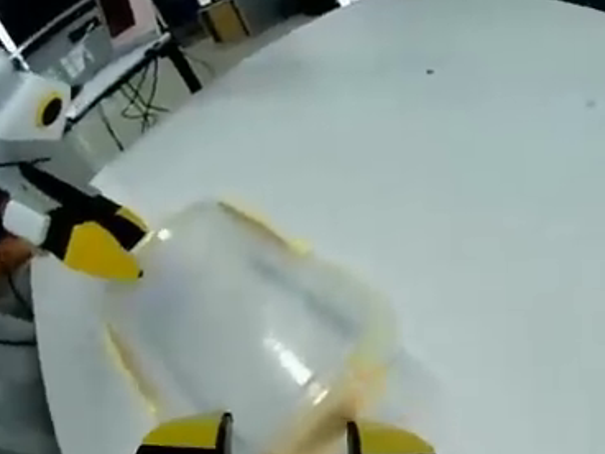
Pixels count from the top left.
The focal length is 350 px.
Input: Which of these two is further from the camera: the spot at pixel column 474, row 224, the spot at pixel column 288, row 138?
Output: spot at pixel column 288, row 138
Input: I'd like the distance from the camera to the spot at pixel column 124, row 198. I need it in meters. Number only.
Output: 0.481
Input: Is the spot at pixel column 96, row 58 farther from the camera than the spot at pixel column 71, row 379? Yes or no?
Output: Yes
